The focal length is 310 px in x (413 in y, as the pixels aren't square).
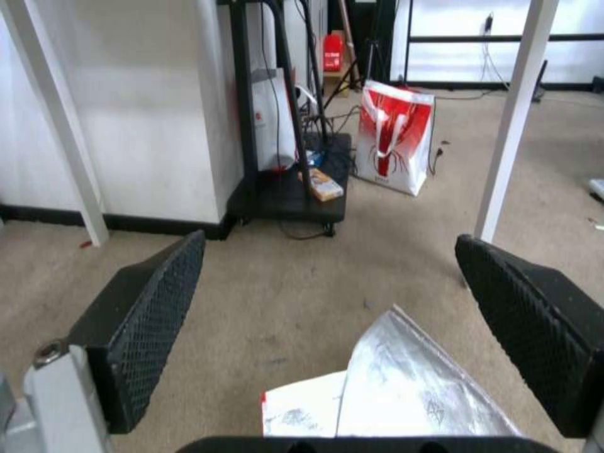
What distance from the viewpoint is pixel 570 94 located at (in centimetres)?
248.2

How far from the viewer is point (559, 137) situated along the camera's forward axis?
5.695 feet

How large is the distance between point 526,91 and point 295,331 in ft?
2.116

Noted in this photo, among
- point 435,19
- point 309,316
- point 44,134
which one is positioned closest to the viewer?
point 309,316

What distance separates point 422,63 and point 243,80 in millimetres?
2181

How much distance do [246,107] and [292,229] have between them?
351 mm

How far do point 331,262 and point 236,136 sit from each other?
0.500 metres

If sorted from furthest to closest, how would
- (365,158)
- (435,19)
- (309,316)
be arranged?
(435,19) → (365,158) → (309,316)

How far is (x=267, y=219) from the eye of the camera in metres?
1.081

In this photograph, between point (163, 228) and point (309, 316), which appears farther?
point (163, 228)

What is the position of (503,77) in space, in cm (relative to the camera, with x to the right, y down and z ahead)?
(169.6, -95.7, 254.0)

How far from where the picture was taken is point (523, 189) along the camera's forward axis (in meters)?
1.289

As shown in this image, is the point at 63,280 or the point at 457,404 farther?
the point at 63,280

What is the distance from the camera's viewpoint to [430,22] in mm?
2503

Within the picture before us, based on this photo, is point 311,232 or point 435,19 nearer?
point 311,232

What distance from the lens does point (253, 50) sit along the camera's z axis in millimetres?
1115

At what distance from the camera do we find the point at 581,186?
1.291m

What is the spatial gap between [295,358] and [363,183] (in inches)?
31.83

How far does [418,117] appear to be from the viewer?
1.157 metres

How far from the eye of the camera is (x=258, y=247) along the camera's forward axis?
1.029 metres

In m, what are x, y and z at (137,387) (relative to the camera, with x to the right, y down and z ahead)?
(-0.038, 0.027, 0.069)

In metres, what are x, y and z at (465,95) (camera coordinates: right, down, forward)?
(1.339, -0.821, 2.488)

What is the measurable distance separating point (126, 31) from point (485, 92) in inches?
105.42
